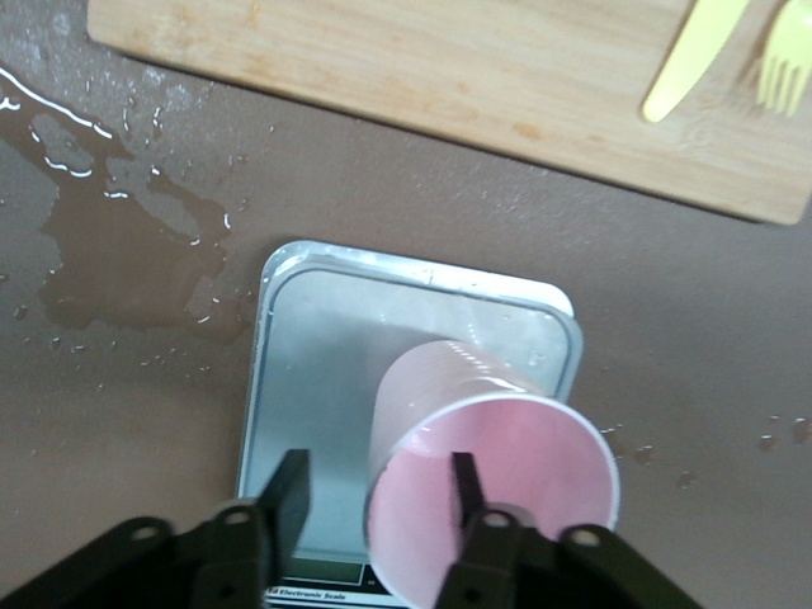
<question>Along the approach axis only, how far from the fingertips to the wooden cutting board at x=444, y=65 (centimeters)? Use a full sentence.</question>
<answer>The forward offset of the wooden cutting board at x=444, y=65 from the gripper's fingertips along the approach axis is 5.6 centimeters.</answer>
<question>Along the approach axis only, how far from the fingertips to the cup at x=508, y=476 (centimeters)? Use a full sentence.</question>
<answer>The forward offset of the cup at x=508, y=476 from the gripper's fingertips along the approach axis is 3.8 centimeters.</answer>
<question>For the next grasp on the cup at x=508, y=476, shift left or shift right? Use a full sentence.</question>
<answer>Relative to the gripper, the cup at x=508, y=476 is on the right.</answer>
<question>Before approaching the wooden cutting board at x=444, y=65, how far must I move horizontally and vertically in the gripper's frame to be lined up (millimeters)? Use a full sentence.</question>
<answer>The alignment correction needed for the wooden cutting board at x=444, y=65 in gripper coordinates is 25 millimeters right and 161 millimeters up.</answer>
